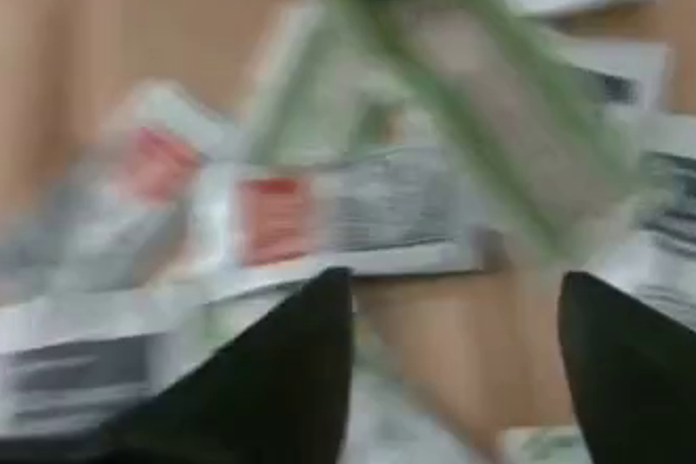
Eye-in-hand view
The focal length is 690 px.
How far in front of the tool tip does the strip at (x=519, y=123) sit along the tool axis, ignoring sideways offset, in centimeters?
5.4 cm
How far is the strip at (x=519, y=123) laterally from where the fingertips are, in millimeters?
Right: 15 mm
